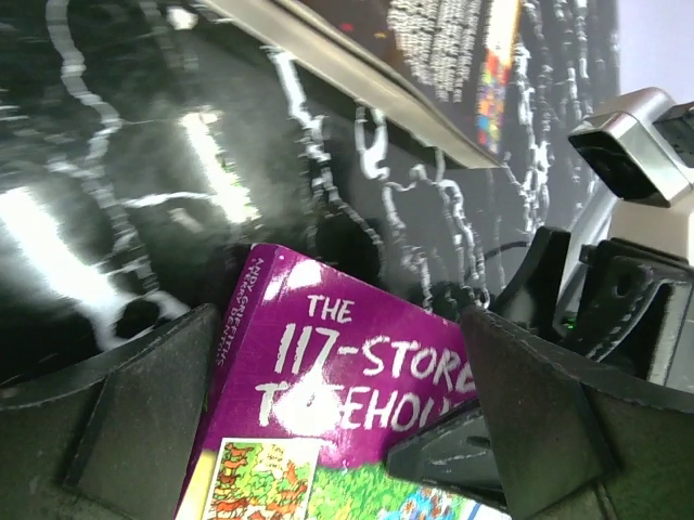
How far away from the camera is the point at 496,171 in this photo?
0.30 metres

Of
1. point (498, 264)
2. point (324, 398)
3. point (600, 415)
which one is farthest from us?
point (498, 264)

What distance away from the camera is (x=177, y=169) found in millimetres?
138

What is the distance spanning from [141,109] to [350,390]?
12.0 centimetres

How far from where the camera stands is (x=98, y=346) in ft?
0.42

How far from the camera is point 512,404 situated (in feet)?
0.37

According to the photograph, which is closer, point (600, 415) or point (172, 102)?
point (600, 415)

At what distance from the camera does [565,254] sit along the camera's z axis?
0.20 meters

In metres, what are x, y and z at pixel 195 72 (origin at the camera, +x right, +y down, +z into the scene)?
(-0.051, -0.064, 0.139)

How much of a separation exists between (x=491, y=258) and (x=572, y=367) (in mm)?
222

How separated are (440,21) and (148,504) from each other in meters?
0.22

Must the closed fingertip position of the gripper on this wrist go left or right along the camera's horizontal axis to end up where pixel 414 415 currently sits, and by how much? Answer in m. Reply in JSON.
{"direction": "right", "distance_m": 0.031}

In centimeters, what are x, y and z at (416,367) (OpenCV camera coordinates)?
(3.0, 4.5, 18.4)

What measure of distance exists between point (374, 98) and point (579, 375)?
15.0 cm

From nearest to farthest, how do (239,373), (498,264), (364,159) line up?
(239,373) → (364,159) → (498,264)

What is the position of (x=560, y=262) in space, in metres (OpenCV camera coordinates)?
(0.101, -0.001, 0.202)

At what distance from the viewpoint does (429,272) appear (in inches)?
9.84

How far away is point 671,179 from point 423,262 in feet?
0.40

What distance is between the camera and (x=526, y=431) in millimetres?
104

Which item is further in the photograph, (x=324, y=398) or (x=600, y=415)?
(x=324, y=398)

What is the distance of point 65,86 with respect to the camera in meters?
0.11

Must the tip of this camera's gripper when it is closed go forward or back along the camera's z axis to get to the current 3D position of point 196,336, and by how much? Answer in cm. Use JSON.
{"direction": "back", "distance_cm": 1.9}

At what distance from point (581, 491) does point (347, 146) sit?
0.15m

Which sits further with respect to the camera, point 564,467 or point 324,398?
point 324,398

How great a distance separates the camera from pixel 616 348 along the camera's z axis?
0.14m

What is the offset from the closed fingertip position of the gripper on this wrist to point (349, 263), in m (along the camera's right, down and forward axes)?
(0.002, -0.019, 0.051)

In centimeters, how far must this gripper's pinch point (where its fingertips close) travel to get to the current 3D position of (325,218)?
5.5
